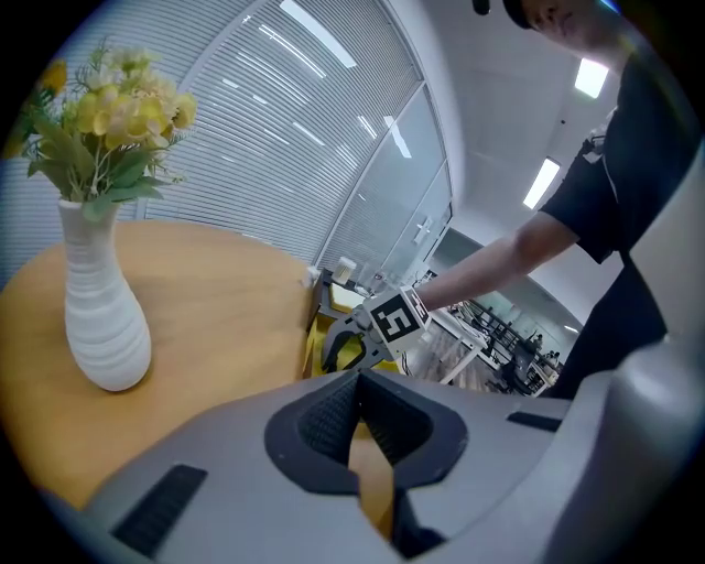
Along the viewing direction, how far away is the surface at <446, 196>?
2.4 m.
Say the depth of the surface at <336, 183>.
1.0 m.
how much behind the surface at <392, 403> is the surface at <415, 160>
1.3 m.
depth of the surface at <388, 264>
2.3 m.
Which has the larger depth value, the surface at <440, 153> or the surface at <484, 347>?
The surface at <440, 153>.
